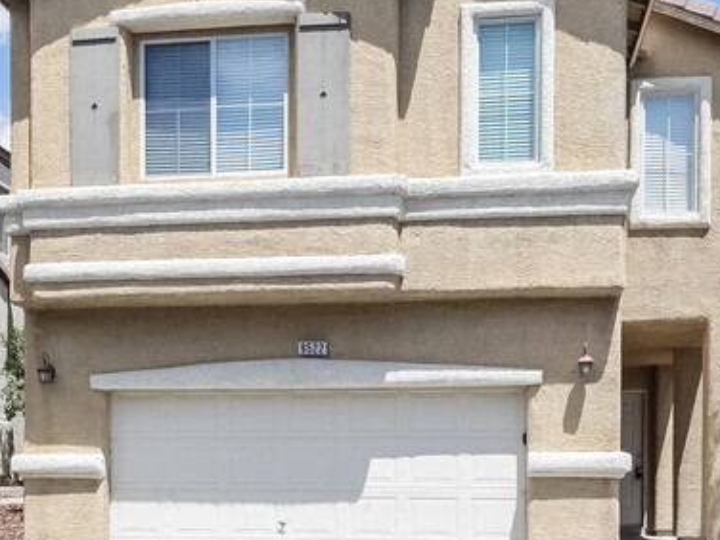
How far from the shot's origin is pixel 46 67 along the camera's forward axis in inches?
437

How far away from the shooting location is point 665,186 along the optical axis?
11.9 m

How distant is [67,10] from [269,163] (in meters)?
2.67

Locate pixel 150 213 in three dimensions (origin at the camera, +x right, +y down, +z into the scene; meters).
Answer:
(-2.06, -0.56, 10.59)

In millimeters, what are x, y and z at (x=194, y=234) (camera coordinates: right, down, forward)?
(-1617, -347, 10524)

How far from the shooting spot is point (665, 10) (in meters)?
11.9

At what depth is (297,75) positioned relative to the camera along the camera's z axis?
10536mm

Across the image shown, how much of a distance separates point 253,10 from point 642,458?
848 centimetres

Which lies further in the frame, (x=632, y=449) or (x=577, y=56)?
(x=632, y=449)

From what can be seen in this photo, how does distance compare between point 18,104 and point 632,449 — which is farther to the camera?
point 632,449

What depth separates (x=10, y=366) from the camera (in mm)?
19014

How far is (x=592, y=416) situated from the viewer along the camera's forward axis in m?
10.5

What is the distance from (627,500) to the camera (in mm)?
15004

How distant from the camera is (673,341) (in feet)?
42.8

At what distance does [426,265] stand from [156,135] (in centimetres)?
312

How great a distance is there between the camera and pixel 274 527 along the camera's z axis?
36.4ft

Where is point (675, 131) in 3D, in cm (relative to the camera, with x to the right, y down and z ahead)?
(351, -155, 1197)

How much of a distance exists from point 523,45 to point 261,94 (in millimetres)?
2686

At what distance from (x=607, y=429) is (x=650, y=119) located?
369 centimetres

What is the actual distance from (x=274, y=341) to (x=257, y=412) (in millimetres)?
783
